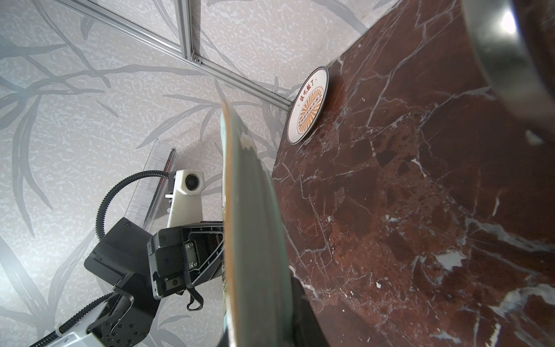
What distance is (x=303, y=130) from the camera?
0.536m

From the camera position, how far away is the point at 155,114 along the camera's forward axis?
25.97 inches

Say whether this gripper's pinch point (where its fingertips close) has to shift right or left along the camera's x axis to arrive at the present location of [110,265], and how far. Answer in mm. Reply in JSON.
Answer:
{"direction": "left", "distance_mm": 213}

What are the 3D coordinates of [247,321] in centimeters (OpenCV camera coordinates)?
(-0.7, 4.2, 6.0)

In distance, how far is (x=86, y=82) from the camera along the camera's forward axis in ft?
1.965

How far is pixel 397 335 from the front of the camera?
18.9cm

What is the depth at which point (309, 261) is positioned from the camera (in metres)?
0.353

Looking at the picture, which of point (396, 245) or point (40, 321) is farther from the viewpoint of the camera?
point (40, 321)

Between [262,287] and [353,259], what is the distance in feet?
0.772

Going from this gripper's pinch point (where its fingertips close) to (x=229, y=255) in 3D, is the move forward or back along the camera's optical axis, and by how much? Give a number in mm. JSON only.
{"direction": "back", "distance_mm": 31}

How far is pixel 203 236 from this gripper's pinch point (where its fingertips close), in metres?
0.165

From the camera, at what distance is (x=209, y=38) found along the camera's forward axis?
59.3cm

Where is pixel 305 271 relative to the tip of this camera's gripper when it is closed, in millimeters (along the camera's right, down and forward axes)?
(61, 112, 258)

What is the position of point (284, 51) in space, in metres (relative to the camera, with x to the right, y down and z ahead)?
(0.040, -0.331, 0.562)

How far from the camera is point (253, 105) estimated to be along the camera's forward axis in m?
0.772

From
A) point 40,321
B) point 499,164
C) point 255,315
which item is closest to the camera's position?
point 255,315

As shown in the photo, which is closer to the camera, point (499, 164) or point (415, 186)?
point (499, 164)

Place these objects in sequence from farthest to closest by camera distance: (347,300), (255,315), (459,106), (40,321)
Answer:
(40,321) → (347,300) → (459,106) → (255,315)

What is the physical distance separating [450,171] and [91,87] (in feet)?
2.876

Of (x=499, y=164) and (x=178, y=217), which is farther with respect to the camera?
(x=178, y=217)

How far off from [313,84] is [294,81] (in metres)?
0.148

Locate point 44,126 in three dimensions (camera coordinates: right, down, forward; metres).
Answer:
(-0.656, -0.131, 0.563)

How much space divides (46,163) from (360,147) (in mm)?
831

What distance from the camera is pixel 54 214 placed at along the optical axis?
561mm

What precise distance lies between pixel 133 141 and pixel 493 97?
796 mm

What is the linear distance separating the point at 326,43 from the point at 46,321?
104.2 cm

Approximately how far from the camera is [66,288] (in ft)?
1.850
